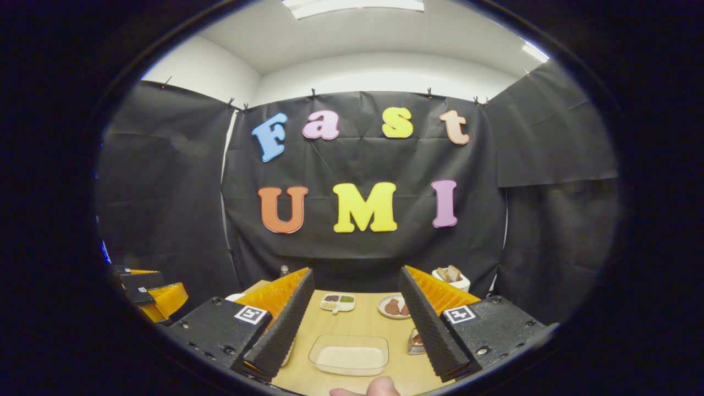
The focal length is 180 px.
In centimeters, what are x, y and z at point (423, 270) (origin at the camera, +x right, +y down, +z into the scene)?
(41.6, 46.5, 93.3)

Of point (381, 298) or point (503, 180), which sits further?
point (503, 180)

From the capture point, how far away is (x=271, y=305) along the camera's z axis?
0.081 metres

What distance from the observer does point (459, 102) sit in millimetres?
988

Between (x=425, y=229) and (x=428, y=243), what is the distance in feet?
0.329

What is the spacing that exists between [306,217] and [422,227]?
0.670m

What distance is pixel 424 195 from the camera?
96.7 cm

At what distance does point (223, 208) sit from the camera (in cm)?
92.8

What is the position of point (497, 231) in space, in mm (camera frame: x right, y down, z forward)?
(957, 220, 874)

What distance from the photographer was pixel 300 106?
1.021 metres

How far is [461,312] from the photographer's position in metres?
0.060

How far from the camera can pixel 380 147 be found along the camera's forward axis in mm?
999

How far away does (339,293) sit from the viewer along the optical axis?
0.817m

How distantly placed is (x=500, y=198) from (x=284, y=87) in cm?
211.3

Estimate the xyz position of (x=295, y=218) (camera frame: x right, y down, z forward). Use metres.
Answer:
(-0.340, 0.108, 0.978)

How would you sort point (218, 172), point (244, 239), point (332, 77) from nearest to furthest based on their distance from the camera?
point (218, 172) → point (244, 239) → point (332, 77)

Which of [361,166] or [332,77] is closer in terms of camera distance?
[361,166]

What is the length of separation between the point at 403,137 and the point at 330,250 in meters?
0.881

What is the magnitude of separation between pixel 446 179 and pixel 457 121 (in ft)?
1.713

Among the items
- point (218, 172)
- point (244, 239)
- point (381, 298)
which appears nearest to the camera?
point (381, 298)

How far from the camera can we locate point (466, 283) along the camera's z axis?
1.791ft

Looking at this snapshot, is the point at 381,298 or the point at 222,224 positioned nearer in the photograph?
the point at 381,298

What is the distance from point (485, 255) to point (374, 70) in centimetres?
195.9
